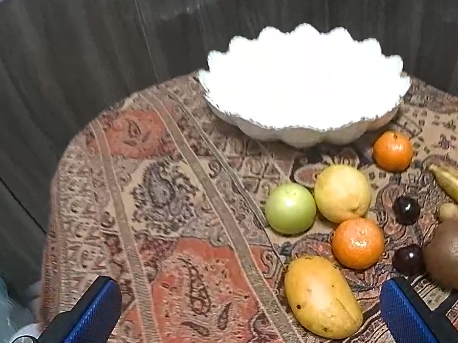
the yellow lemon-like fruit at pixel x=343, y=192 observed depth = 27 cm.
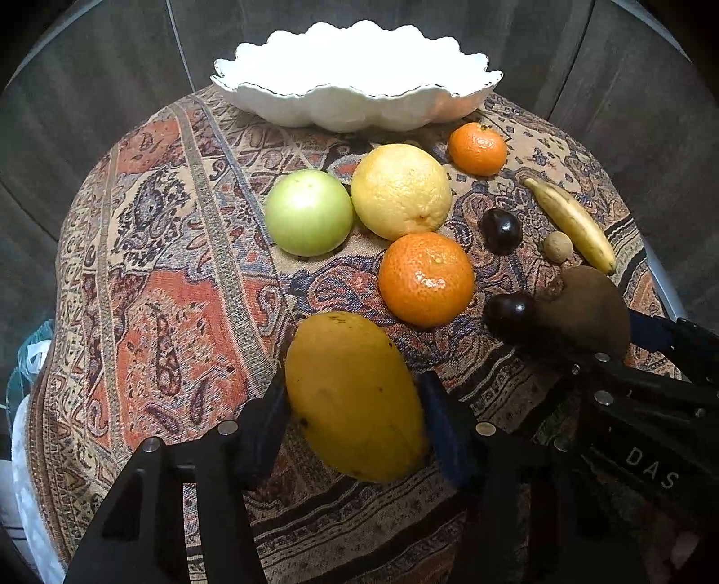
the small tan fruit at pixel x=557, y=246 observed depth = 15 cm.
